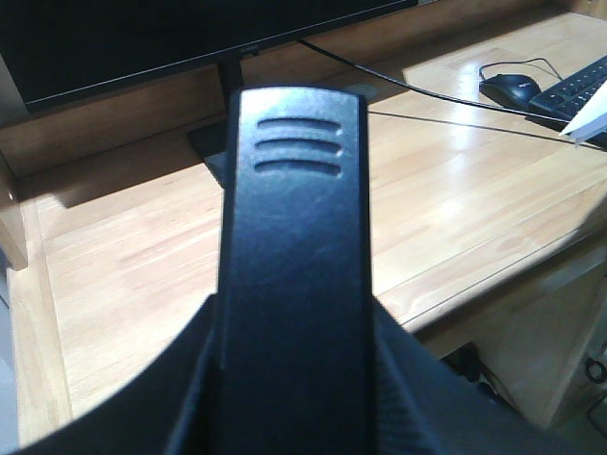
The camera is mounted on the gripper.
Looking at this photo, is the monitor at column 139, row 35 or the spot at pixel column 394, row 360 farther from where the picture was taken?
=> the monitor at column 139, row 35
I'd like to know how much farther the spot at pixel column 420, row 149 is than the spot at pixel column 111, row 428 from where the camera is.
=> approximately 60.4 cm
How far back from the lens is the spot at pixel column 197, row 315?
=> approximately 11.0 cm
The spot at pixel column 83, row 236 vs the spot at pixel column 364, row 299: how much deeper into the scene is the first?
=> approximately 48.8 cm
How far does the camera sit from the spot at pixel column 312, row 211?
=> approximately 10.2 cm
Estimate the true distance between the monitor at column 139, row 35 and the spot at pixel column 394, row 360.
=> approximately 53.1 cm
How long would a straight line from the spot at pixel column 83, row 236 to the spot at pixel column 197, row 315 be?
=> approximately 53.7 cm
